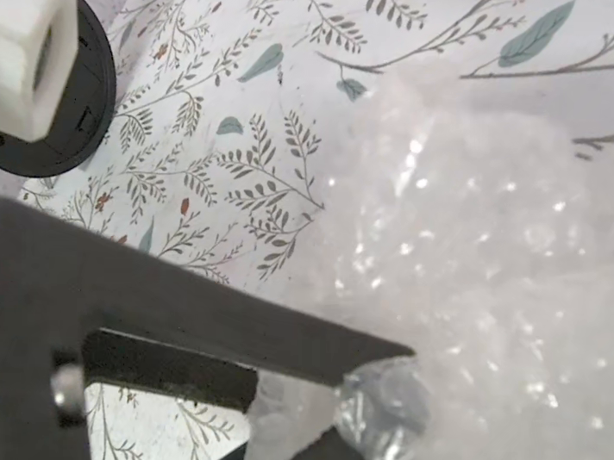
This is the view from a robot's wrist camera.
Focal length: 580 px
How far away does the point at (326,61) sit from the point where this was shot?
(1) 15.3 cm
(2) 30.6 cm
(2) 30.6 cm

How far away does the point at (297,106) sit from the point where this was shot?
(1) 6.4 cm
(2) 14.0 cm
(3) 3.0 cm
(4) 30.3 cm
(4) 30.3 cm

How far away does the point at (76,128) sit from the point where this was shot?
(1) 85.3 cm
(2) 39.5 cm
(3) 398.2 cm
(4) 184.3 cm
(2) 39.5 cm

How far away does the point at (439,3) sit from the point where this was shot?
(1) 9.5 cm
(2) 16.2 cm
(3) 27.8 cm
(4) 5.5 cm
(3) 27.8 cm

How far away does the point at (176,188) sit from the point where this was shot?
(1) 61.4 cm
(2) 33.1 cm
(2) 33.1 cm

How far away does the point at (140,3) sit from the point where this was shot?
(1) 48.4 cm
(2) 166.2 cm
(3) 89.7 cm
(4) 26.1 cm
(1) 48.4 cm

